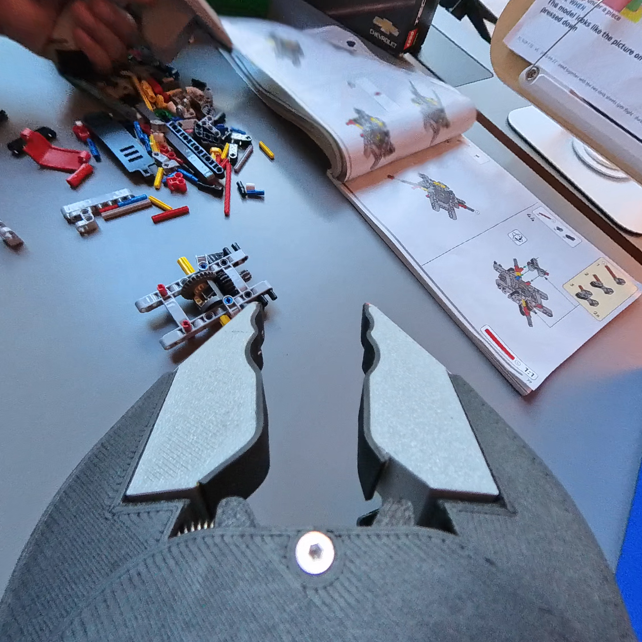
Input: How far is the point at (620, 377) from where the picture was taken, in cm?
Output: It's about 27.3 centimeters away.
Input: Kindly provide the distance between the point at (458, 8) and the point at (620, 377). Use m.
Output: I'd say 2.626 meters.
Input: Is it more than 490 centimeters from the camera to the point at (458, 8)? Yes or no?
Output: No
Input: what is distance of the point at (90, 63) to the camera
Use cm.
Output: Somewhere near 30.4 centimeters.
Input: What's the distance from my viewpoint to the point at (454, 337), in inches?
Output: The point at (454, 337) sits about 10.4 inches away.
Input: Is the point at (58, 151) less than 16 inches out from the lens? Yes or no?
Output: Yes
